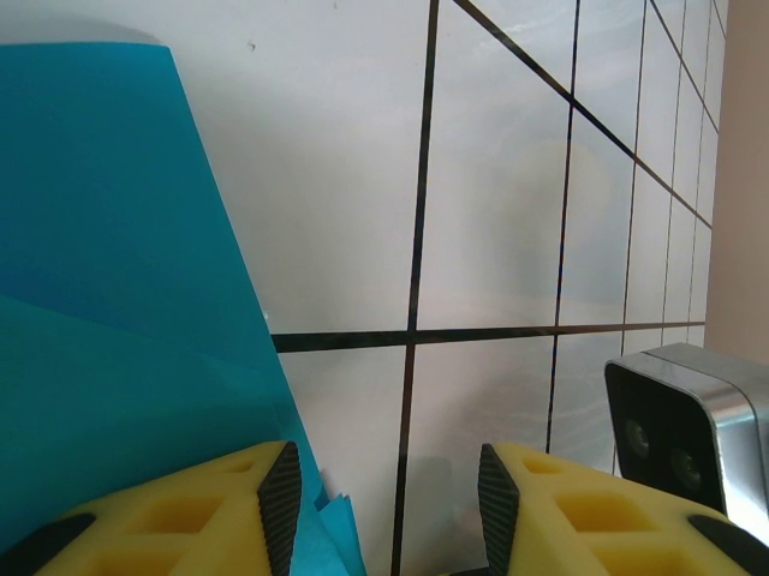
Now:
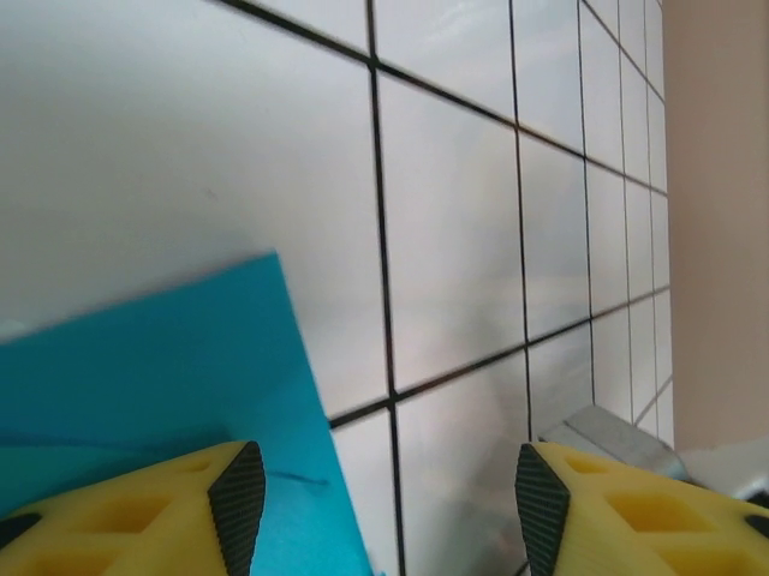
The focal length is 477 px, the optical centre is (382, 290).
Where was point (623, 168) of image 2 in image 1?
[671, 185]
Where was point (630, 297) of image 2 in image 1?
[664, 320]
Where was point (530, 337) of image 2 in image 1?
[561, 325]
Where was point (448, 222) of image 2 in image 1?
[492, 175]
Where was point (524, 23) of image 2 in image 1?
[589, 4]
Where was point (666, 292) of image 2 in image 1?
[701, 326]
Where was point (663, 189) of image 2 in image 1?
[709, 221]
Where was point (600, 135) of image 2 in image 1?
[652, 143]
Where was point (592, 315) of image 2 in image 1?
[626, 325]
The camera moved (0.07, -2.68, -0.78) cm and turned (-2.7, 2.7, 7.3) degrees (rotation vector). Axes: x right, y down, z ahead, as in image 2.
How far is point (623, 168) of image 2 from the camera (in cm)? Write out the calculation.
In image 1: (671, 185)
Lens distortion: small
Corrected for the turn = (671, 185) rotated by (2.7, -2.7, -7.3) degrees = (628, 130)
Disparity in y = 130 - 168 = -38 px
Pixels from centre = 130 - 290 = -160 px
Depth = (focal length * move down - pixels from centre * move ahead) / disparity = (477 * (-2.68) - (-160) * (-0.78)) / (-38) = (-1278.36 - 124.8) / (-38) = -1403.16 / (-38) = 36.9 cm
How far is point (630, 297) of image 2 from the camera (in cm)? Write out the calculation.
In image 1: (664, 320)
Lens distortion: small
Corrected for the turn = (664, 320) rotated by (2.7, -2.7, -7.3) degrees = (635, 263)
Disparity in y = 263 - 297 = -34 px
Pixels from centre = 263 - 290 = -27 px
Depth = (focal length * move down - pixels from centre * move ahead) / disparity = (477 * (-2.68) - (-27) * (-0.78)) / (-34) = (-1278.36 - 21.06) / (-34) = -1299.42 / (-34) = 38.2 cm
